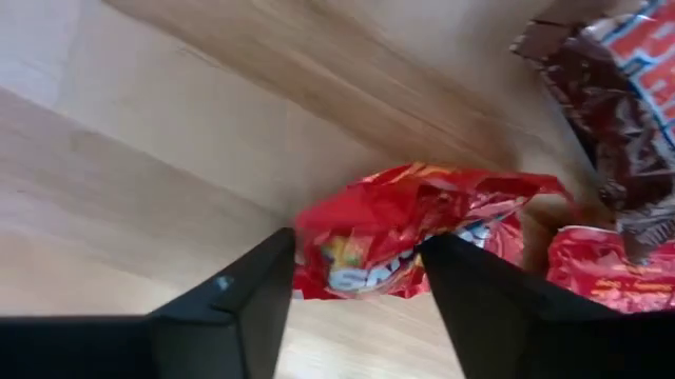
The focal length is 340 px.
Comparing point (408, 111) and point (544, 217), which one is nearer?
point (408, 111)

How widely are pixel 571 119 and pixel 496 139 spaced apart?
0.018m

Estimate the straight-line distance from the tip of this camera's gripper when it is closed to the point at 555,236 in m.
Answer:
0.060

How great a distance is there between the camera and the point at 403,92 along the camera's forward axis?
87mm

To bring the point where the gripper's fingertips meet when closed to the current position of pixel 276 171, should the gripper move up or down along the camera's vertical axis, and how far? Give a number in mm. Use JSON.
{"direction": "up", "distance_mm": 23}

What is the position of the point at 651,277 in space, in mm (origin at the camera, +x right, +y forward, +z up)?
(104, 112, -29)

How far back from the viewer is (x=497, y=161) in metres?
0.098

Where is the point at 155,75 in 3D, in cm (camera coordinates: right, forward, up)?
(-4.3, 8.1, 2.7)

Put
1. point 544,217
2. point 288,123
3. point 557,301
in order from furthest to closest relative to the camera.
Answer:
1. point 544,217
2. point 288,123
3. point 557,301

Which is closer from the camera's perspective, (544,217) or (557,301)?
(557,301)

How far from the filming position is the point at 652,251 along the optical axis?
0.100 meters

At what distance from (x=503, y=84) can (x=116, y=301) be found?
135 millimetres

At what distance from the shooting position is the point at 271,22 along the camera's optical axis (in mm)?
77

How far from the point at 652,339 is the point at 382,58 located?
7.0 centimetres

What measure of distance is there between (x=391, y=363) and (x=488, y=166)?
90 mm

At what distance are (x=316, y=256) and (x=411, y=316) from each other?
0.053 metres

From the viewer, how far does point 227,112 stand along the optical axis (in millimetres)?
86

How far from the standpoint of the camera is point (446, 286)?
92mm

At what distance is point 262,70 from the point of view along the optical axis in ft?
0.269

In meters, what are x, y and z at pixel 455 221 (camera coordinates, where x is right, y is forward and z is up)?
(0.032, 0.093, -0.009)

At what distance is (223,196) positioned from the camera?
9.7cm

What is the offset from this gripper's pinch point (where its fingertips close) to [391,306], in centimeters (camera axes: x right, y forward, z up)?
(0.9, 1.4, -2.4)

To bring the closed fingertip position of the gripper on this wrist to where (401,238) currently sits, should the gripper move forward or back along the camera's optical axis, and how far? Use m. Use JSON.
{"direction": "back", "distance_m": 0.018}

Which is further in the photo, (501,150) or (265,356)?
(501,150)

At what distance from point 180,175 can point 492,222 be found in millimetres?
87

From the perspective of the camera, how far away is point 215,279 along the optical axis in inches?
2.78

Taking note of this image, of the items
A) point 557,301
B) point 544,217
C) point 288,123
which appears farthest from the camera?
point 544,217
